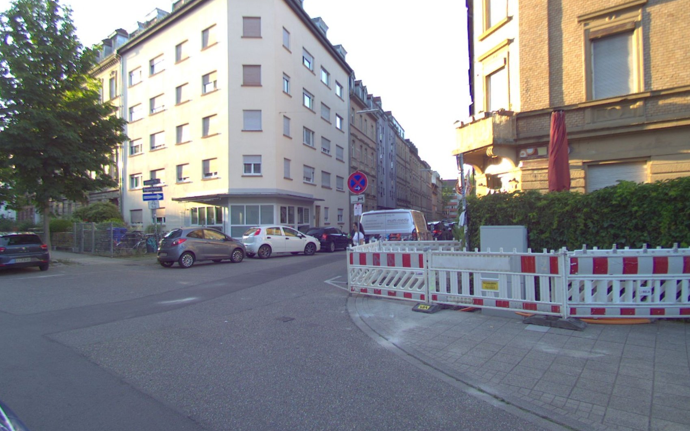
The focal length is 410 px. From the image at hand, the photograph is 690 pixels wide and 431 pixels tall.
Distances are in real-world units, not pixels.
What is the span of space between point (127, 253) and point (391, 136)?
154ft

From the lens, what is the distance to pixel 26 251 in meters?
13.8

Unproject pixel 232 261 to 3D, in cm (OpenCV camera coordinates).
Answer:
(-457, 183, 1629)

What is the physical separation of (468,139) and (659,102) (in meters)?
5.51

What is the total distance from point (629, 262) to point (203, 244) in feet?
43.3

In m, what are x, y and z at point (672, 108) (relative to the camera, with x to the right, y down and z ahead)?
(9.24, -2.94, 11.93)

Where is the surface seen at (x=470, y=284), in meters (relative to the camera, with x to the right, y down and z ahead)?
(2.45, 1.33, 8.13)

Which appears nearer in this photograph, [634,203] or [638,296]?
[638,296]

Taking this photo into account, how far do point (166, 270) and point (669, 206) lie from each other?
14.4 m

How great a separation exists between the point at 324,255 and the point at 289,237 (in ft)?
7.07

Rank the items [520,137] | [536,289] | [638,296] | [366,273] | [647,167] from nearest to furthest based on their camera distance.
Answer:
[638,296] → [536,289] → [366,273] → [647,167] → [520,137]

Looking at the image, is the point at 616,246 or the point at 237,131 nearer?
the point at 616,246

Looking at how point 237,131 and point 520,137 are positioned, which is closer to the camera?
point 520,137

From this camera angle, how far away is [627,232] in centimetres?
670

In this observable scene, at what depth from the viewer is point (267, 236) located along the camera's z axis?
18.4 m

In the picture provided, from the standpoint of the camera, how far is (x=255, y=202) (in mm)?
25027

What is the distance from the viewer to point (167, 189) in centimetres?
2940

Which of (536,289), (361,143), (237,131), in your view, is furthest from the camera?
(361,143)

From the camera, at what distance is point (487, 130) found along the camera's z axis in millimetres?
14415

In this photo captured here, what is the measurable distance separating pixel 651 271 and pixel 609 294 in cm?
63

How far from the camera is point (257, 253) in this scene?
18085 millimetres

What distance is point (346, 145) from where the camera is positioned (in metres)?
39.6

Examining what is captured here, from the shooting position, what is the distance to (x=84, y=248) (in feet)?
71.2
